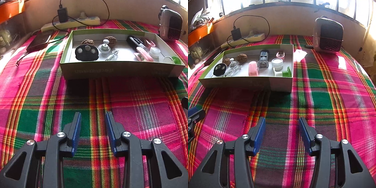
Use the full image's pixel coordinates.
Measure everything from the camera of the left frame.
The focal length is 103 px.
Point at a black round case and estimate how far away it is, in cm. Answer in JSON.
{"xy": [86, 53], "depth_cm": 18.8}
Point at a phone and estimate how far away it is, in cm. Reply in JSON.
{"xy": [40, 41], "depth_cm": 26.2}
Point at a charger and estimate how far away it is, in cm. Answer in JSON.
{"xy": [62, 14], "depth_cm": 33.4}
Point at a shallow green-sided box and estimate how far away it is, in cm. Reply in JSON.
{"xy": [119, 71], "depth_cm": 15.7}
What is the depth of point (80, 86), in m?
0.161
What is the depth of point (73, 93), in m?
0.153
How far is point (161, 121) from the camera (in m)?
0.116
